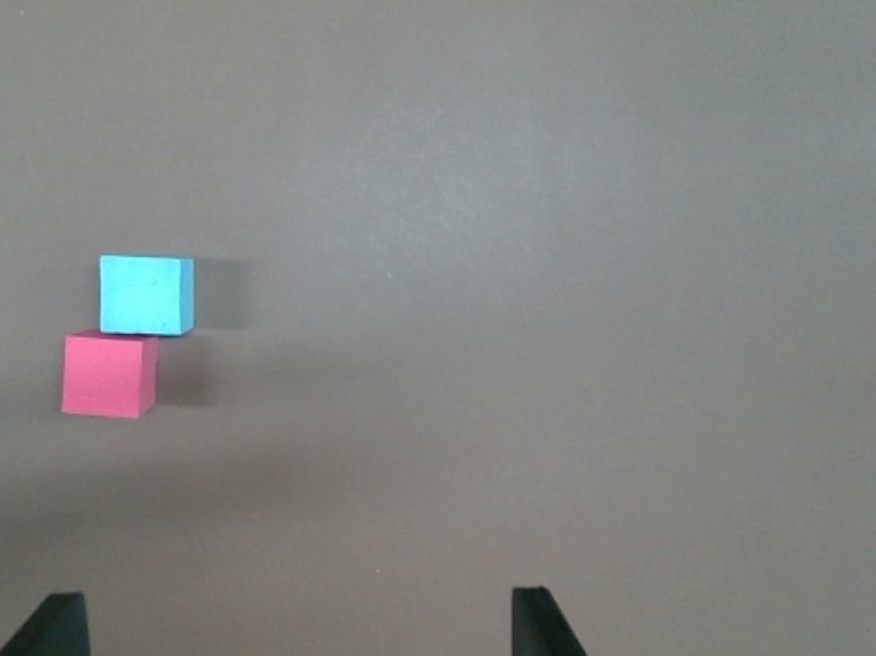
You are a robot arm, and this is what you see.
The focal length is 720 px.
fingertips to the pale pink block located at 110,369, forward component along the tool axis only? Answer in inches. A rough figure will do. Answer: 15 inches along the approach axis.
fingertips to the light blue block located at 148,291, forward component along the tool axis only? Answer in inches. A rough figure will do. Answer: 15 inches along the approach axis.
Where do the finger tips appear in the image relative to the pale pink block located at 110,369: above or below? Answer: In the image, the finger tips are below the pale pink block located at 110,369.
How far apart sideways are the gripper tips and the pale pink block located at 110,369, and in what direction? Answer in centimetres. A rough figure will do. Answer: Roughly 17 centimetres to the left for the pale pink block located at 110,369.
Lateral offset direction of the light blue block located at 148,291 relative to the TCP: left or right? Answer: That's left.
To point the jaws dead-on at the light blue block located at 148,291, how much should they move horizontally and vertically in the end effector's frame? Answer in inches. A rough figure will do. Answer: In the tool frame, pointing the fingers straight at the light blue block located at 148,291 calls for a shift of 5 inches to the left and 2 inches up.
